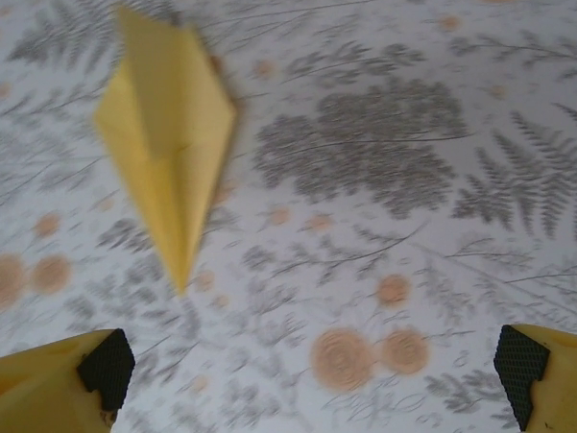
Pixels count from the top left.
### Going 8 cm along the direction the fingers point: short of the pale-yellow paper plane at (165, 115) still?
yes

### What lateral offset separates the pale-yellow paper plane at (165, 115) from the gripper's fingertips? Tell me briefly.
10.2 cm to the left, roughly.

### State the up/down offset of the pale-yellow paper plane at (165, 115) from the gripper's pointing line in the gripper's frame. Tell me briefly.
Should be 1.5 cm up.

